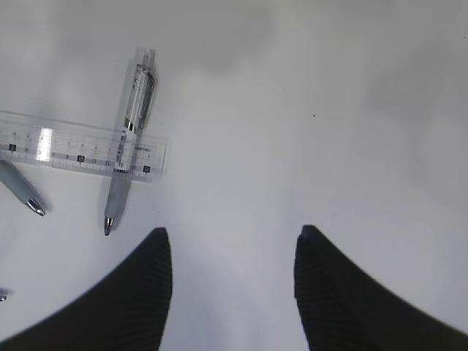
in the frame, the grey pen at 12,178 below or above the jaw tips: above
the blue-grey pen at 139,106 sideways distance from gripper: left 0.070m
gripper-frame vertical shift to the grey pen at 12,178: down 0.054m
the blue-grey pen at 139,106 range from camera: 0.282m
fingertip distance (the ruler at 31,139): 0.224m
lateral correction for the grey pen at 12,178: left 0.167m
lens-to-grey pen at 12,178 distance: 0.279m
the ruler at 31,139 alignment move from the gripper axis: left 0.151m, down 0.026m
